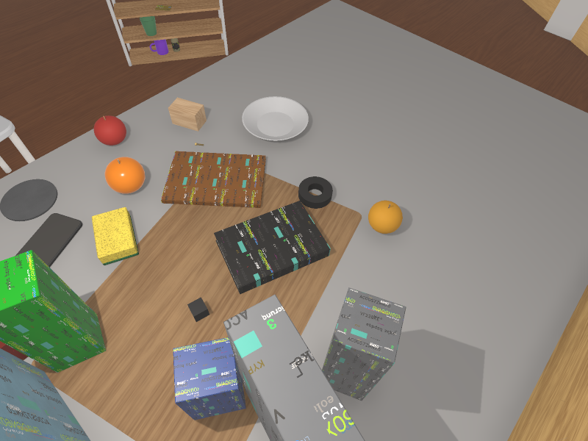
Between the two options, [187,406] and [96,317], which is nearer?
[187,406]

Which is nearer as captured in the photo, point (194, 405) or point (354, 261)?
point (194, 405)

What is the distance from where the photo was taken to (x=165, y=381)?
1.926ft

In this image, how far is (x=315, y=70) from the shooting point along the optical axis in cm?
105.2

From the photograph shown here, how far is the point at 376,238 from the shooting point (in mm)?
747

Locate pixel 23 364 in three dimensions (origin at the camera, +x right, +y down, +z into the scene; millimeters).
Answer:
(-368, 196, 531)

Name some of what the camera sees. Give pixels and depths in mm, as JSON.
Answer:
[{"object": "sponge", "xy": [114, 236], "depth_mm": 696}, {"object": "book", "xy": [215, 179], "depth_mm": 804}, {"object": "block", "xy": [198, 309], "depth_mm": 628}, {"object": "box", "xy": [45, 315], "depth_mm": 472}]

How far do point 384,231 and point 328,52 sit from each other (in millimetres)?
628

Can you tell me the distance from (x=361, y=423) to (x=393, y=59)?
0.93 metres

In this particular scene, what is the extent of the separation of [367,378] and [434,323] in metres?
0.22

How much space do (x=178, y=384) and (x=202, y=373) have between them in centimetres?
2.9

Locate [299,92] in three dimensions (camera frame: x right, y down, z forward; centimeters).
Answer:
(1.4, -32.8, 99.7)

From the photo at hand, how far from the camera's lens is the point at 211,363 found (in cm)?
48.1

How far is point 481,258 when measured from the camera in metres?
0.73

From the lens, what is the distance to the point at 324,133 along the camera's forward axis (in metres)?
0.91

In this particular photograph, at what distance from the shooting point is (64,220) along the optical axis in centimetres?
73.8

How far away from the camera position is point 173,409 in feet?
1.85
